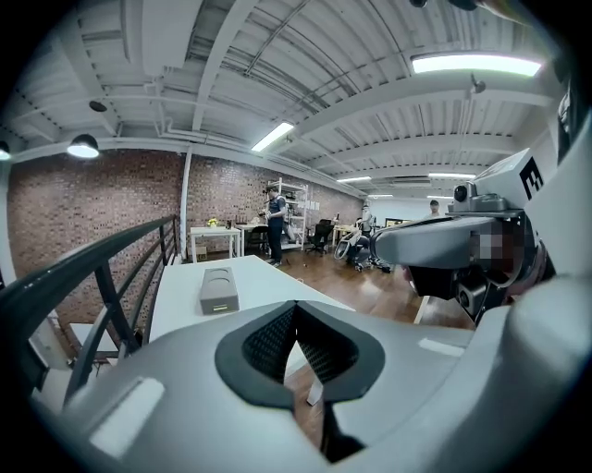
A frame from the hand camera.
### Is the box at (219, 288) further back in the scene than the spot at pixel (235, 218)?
Nope.

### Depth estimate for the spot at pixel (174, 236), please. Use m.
2.36 m.

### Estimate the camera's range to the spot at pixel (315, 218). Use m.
4.99 m.

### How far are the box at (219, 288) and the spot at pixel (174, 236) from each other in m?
2.97 m.

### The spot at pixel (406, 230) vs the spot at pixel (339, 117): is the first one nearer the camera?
Yep.

